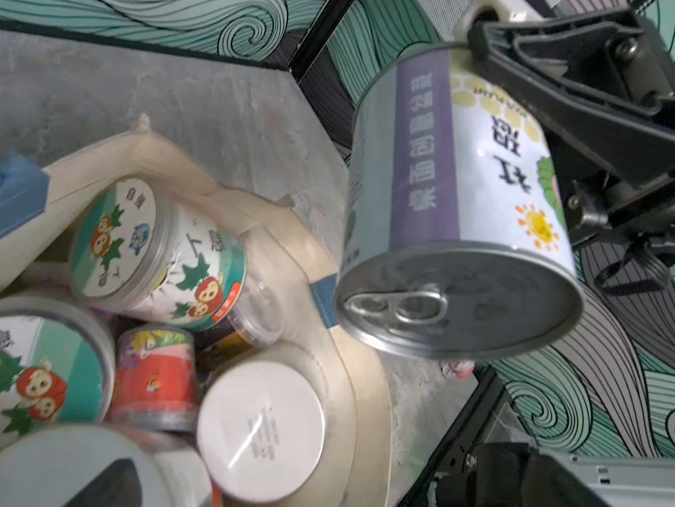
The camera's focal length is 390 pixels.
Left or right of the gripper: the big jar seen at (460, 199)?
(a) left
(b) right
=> b
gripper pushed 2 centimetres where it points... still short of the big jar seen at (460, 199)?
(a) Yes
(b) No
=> a
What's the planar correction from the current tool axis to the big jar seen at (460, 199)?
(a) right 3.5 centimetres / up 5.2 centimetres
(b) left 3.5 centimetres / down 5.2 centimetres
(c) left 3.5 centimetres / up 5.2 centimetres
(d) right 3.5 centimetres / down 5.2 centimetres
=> a
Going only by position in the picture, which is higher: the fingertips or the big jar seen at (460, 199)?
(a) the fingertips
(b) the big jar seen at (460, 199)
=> b
